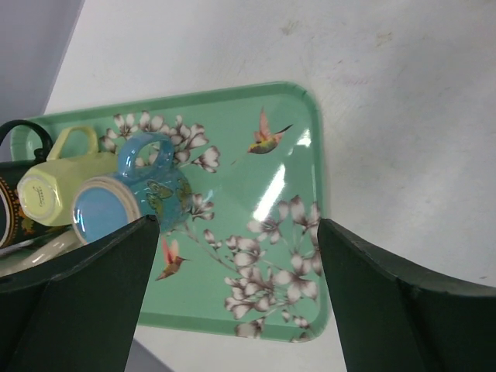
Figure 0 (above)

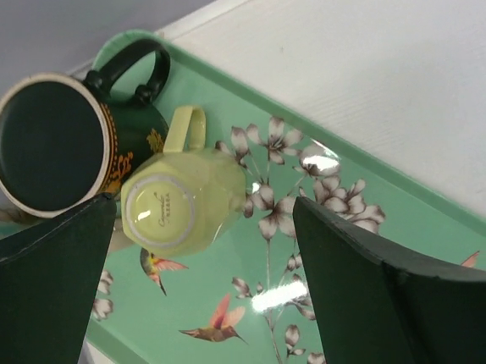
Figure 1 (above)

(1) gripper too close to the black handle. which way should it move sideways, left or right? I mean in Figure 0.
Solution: right
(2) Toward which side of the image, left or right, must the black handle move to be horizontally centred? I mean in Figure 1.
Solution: right
